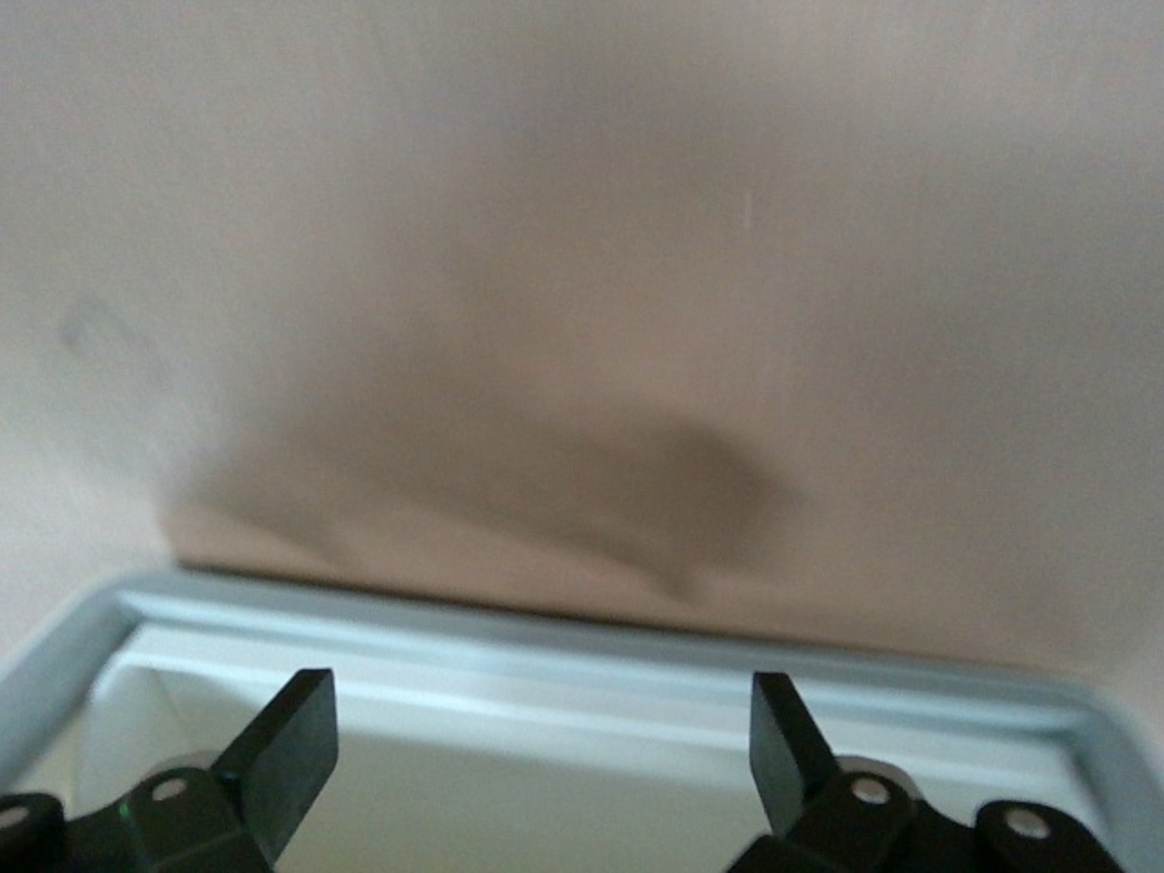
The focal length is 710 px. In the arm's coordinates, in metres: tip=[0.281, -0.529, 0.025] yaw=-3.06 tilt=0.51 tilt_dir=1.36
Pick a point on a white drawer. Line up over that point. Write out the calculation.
White drawer: pixel (601, 646)
Going straight down, the gripper lands at: (570, 596)
Offset right in the image ≈ 0.009 m
Offset up in the image ≈ -0.008 m
Image right, in the arm's axes = (cos(yaw), sin(yaw)) = (cos(-3.06), sin(-3.06)) = (-0.997, -0.082)
Image up, in the arm's axes = (-sin(yaw), cos(yaw)) = (0.082, -0.997)
Move = offset right * image right + offset up * image up = 0.009 * (-0.997, -0.082) + (-0.008) * (0.082, -0.997) = (-0.010, 0.007) m
New position = tip + move = (0.281, -0.529) + (-0.010, 0.007) = (0.271, -0.522) m
Distance to move = sqrt((-0.010)^2 + 0.007^2) = 0.012 m
Already lined up (within 0.02 m)? 0.012 < 0.02, so yes
